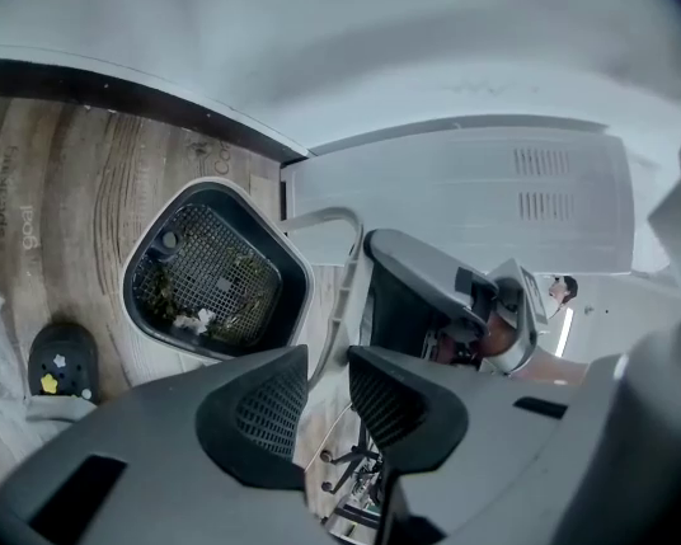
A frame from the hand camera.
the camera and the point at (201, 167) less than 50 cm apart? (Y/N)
Y
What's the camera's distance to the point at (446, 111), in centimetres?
It's roughly 25 cm from the lens.
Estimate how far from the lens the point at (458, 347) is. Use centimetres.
About 15 cm.
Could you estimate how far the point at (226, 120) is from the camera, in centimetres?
About 24 cm from the camera.
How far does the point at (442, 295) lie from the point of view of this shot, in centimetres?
It's roughly 12 cm from the lens.
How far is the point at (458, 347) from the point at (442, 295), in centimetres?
7 cm or so.
